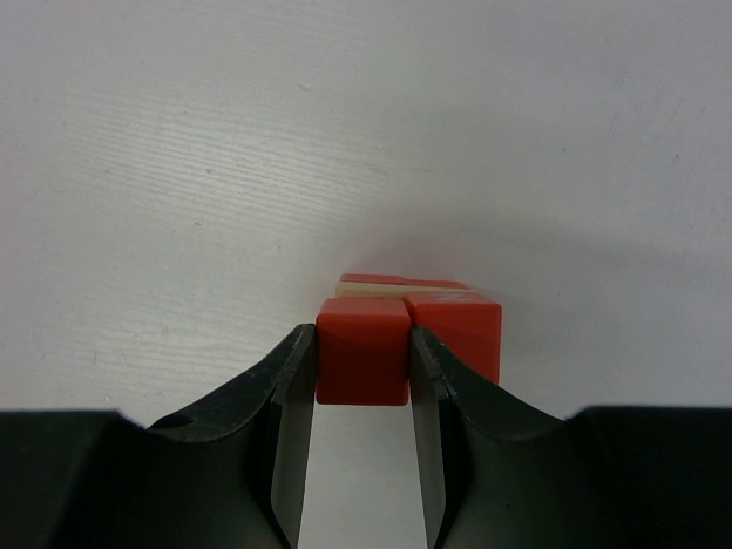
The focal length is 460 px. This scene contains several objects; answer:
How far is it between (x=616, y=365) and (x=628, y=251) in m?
0.06

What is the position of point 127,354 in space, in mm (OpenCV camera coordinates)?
(-118, 40, 225)

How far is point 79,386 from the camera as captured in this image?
0.23m

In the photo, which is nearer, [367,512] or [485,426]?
[485,426]

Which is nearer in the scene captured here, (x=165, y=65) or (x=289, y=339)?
(x=289, y=339)

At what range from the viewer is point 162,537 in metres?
0.05

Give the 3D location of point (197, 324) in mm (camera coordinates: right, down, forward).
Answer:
(-82, 24, 225)

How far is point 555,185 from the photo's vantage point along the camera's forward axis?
22.2cm

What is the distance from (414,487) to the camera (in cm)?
23.7

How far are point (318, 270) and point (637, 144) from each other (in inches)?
6.49

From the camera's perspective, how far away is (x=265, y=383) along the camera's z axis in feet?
0.31

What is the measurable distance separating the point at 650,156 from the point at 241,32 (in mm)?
202

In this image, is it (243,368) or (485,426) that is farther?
(243,368)

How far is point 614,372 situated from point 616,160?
10.5 centimetres

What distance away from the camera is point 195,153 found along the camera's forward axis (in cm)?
21.5

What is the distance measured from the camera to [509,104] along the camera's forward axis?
0.711 ft

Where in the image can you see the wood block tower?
(441, 326)

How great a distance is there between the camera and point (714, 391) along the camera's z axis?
0.24m
